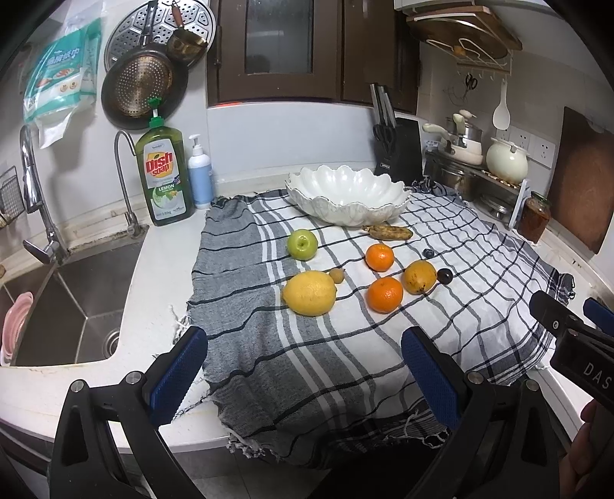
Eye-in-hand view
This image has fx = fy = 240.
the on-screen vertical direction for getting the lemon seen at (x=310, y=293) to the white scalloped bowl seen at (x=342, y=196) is up
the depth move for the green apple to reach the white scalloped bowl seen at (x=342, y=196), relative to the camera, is farther
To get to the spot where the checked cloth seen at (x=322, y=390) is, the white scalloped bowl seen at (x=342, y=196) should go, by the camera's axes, 8.0cm left, 29.4cm down and 38.3cm back.
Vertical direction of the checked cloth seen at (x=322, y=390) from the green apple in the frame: down
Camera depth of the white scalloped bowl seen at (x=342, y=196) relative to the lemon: farther.
